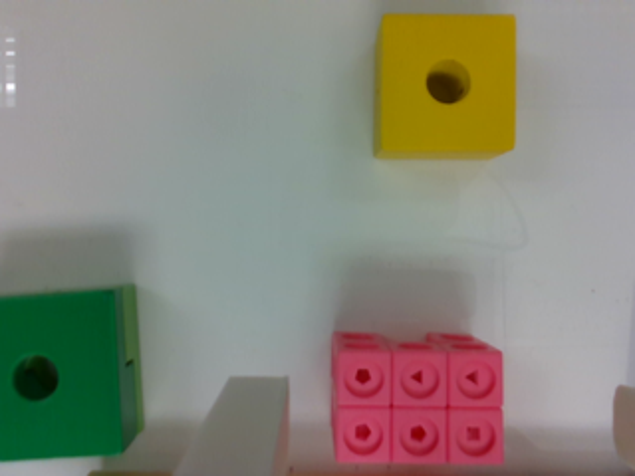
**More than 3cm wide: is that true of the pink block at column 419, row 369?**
No

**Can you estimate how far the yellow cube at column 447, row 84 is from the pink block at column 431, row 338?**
Straight-line distance, the pink block at column 431, row 338 to the yellow cube at column 447, row 84: 10.1cm.

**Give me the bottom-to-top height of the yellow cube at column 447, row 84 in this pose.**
The yellow cube at column 447, row 84 stands 2.8cm high.

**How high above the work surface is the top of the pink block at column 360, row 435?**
The top of the pink block at column 360, row 435 is 3.7cm above the work surface.

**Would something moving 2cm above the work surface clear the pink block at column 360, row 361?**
No

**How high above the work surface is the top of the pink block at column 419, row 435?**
Measured up from the work surface, the highest point of the pink block at column 419, row 435 is at 3.8cm.

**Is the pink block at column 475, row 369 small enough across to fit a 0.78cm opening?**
No

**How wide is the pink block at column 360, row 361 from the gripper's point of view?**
A gripper closing on the pink block at column 360, row 361 needs an opening of about 2.1cm.

